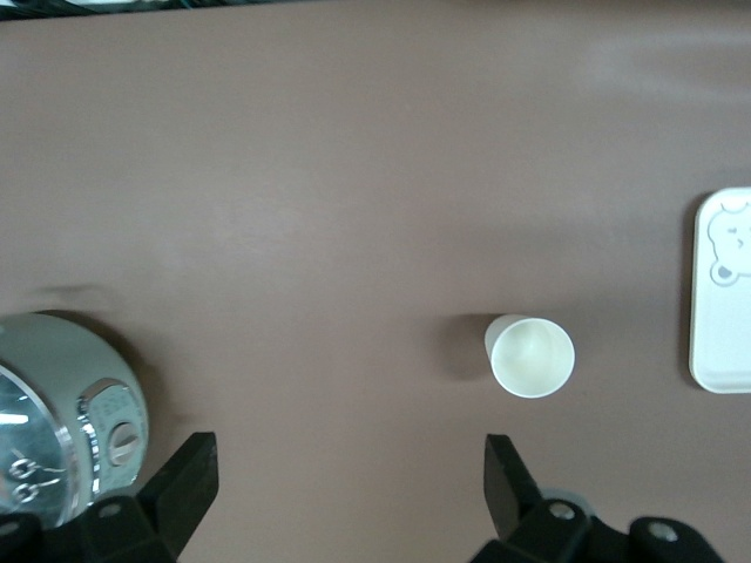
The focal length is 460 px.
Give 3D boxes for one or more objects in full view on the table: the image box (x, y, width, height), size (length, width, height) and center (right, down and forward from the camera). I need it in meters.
1. white cup: [485, 314, 90, 85]; [0.083, 0.073, 0.081]; [0.146, 0.071, 0.466] m

